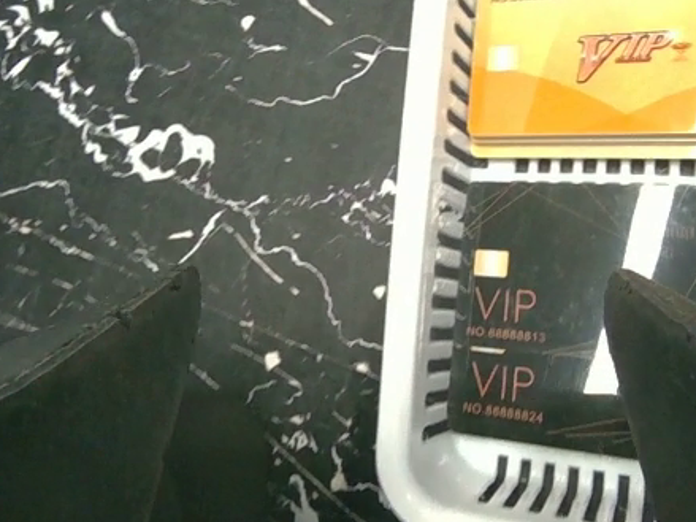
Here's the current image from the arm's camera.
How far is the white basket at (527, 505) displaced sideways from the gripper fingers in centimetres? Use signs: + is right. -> +3.6
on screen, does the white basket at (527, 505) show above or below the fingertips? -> below
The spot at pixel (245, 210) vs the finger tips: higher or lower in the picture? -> higher
